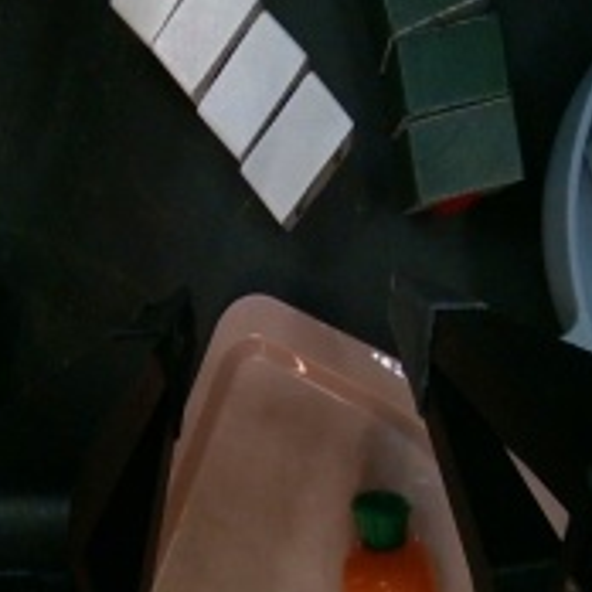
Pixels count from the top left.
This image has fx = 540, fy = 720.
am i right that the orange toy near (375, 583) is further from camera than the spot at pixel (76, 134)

no

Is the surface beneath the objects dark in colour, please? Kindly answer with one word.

Yes

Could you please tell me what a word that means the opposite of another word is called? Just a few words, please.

An antonym

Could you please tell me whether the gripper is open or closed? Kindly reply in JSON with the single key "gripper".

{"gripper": "open"}

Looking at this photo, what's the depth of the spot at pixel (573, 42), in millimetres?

approximately 205 mm

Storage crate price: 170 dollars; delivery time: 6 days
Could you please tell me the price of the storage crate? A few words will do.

170 dollars

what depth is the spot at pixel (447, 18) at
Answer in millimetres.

approximately 177 mm

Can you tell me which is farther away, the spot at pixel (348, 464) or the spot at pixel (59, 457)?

the spot at pixel (348, 464)

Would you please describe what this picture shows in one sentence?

An open gripper is over a pinkish tray holding an orange object with a green top, with rows of white and green blocks and part of a pale blue object on a dark surface nearby.

